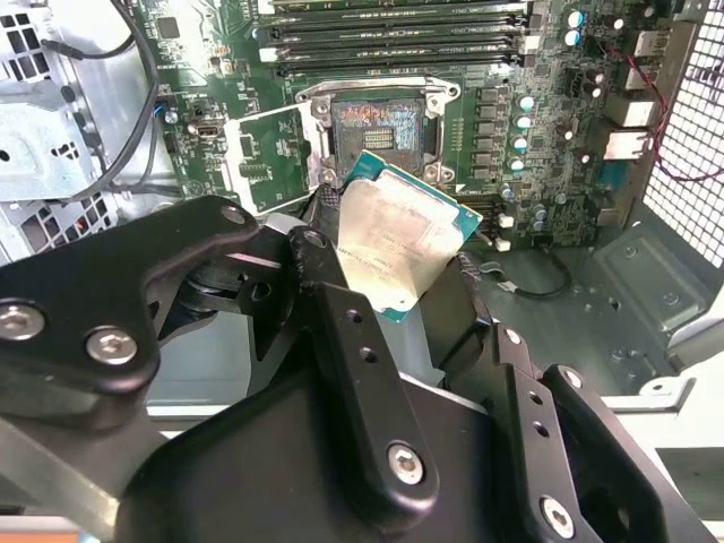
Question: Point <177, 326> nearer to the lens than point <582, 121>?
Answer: yes

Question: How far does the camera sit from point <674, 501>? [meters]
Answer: around 0.083 metres

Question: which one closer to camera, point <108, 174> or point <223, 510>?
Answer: point <223, 510>

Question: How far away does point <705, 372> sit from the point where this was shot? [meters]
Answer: around 0.209 metres

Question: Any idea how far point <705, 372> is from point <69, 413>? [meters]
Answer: around 0.253 metres

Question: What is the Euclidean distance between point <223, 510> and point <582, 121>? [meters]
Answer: around 0.309 metres

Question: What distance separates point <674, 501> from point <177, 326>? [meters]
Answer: around 0.104 metres

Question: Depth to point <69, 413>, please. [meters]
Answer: around 0.056 metres

